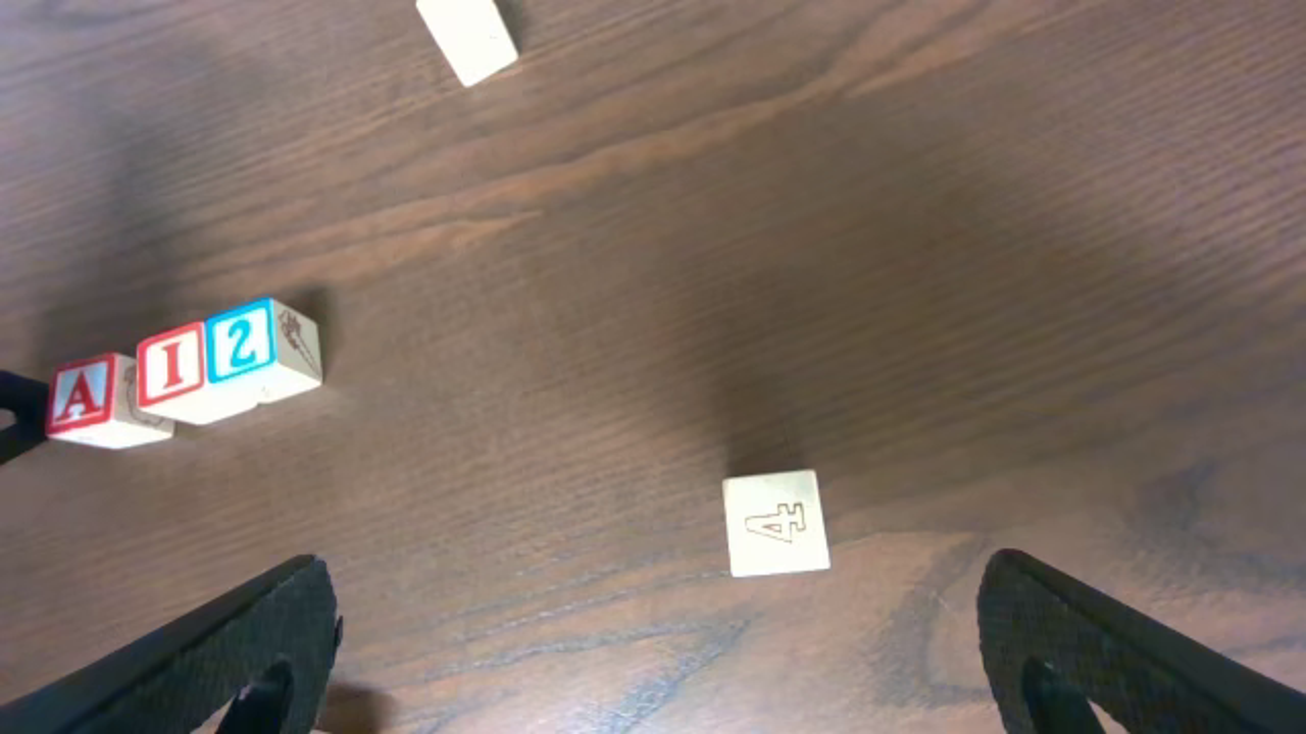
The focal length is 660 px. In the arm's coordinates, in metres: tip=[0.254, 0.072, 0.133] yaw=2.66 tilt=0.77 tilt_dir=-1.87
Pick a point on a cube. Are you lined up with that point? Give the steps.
Cube: at (260, 337)
Going straight down, the gripper lands at: (722, 597)
Gap right in the picture ≈ -0.173 m
Gap up in the picture ≈ 0.094 m
Picture right, in the arm's axes = (cos(yaw), sin(yaw)) = (cos(2.66), sin(2.66)) = (-0.886, 0.463)
Picture up, in the arm's axes = (-sin(yaw), cos(yaw)) = (-0.463, -0.886)
Move = gap right · picture right + gap up · picture up = -0.173 · (-0.886, 0.463) + 0.094 · (-0.463, -0.886) = (0.110, -0.163) m
New position = tip + move = (0.254, 0.072) + (0.110, -0.163) = (0.364, -0.091) m
Distance to move = √(0.110² + (-0.163)²) = 0.197 m
Lined up (within 0.02 m)? 0.197 ≥ 0.02, so no
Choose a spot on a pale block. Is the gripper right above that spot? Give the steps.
Pale block: at (478, 33)
Going straight down, the gripper lands at: (722, 597)
Gap right in the picture ≈ -0.099 m
Gap up in the picture ≈ 0.237 m
Picture right, in the arm's axes = (cos(yaw), sin(yaw)) = (cos(2.66), sin(2.66)) = (-0.886, 0.463)
Picture up, in the arm's axes = (-sin(yaw), cos(yaw)) = (-0.463, -0.886)
Move = gap right · picture right + gap up · picture up = -0.099 · (-0.886, 0.463) + 0.237 · (-0.463, -0.886) = (-0.022, -0.256) m
New position = tip + move = (0.254, 0.072) + (-0.022, -0.256) = (0.232, -0.184) m
Distance to move = √((-0.022)² + (-0.256)²) = 0.257 m
Lined up (within 0.02 m)? 0.257 ≥ 0.02, so no
